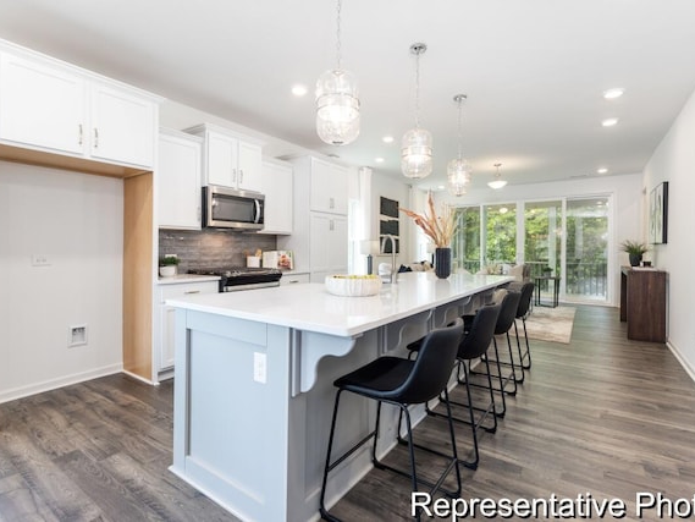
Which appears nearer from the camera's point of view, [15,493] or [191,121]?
[15,493]

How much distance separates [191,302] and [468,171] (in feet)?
13.3

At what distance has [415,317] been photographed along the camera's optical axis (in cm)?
204

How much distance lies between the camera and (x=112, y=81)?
9.59 feet

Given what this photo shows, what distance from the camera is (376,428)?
203 centimetres

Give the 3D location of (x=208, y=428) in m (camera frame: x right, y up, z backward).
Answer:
(-0.68, -0.81, -1.85)

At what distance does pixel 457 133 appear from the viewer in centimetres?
513

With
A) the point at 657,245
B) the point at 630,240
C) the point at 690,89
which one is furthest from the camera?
the point at 630,240

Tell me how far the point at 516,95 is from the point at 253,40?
8.55 ft

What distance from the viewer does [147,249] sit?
3.30 metres

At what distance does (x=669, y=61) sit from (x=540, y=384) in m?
2.87

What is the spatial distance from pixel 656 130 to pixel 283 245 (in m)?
5.01

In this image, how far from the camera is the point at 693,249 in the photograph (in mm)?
3706

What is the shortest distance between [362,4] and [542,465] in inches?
115

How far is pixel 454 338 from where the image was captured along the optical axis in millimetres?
1606

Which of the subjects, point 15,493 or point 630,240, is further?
point 630,240

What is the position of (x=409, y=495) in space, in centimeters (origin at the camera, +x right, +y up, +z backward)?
(29, -112, -184)

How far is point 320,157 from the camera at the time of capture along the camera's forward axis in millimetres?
5200

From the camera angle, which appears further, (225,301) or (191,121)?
(191,121)

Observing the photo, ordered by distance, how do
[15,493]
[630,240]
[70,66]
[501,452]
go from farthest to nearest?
[630,240]
[70,66]
[501,452]
[15,493]

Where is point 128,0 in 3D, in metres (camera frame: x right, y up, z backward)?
(-1.37, 1.62, -2.36)

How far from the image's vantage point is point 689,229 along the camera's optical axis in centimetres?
381

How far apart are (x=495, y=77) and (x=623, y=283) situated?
5.32 metres
